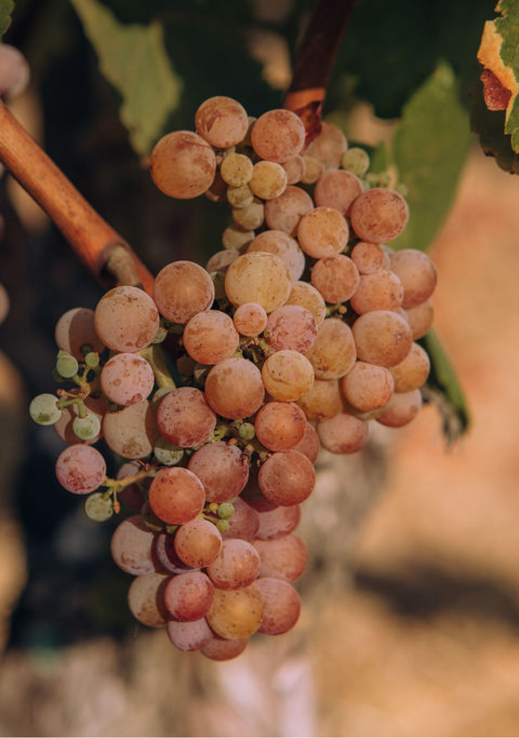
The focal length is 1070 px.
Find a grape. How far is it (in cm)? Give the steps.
Location: (182, 164)
Endpoints: (170, 133), (195, 196)
Size in the image = √((195 - 170)² + (196 - 133)²) = 68 px
Actual size ≈ 1.5 cm
Depth = focal length × actual size / size in the image = 1070 × 1.5 / 68 = 23.6 cm
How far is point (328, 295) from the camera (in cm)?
24.1
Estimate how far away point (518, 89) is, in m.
0.240
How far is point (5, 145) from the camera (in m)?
0.240
